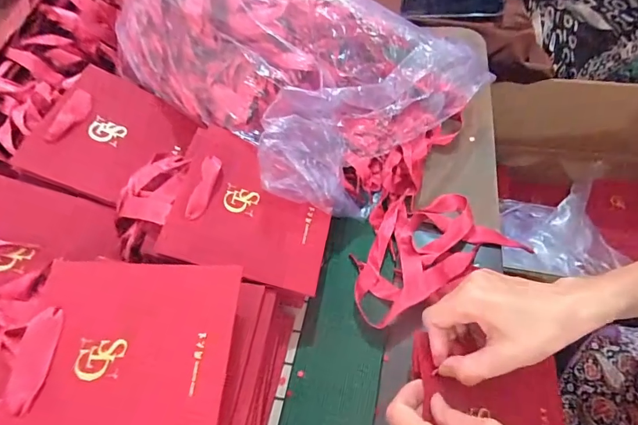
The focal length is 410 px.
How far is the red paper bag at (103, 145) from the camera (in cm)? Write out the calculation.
Edges: (74, 84), (185, 152)
Real span ~ 14.0 cm
Span in pixels = sqrt((185 - 74)**2 + (152 - 84)**2) = 130 px
Distance = focal length * real span / span in pixels = 410 * 14.0 / 130 = 44.2 cm
